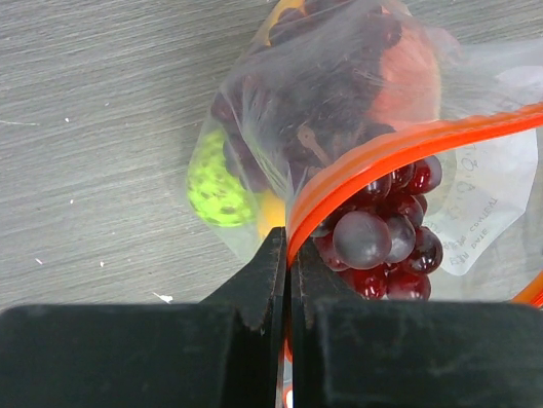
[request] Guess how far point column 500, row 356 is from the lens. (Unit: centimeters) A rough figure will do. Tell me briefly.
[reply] The camera sees point column 500, row 356 at a depth of 3 centimetres.
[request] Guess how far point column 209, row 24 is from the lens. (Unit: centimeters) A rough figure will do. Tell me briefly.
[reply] The camera sees point column 209, row 24 at a depth of 33 centimetres.
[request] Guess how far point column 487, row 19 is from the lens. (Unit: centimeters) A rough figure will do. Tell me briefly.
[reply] The camera sees point column 487, row 19 at a depth of 33 centimetres.
